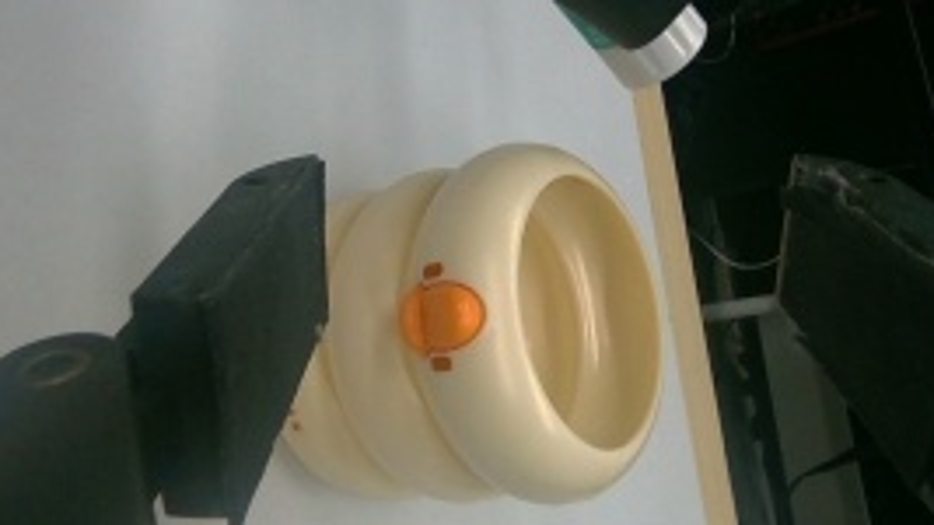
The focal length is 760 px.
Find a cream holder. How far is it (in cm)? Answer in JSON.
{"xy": [477, 397], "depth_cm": 18.1}
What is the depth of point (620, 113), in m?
0.485
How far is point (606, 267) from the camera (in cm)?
25.5
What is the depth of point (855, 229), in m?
0.080
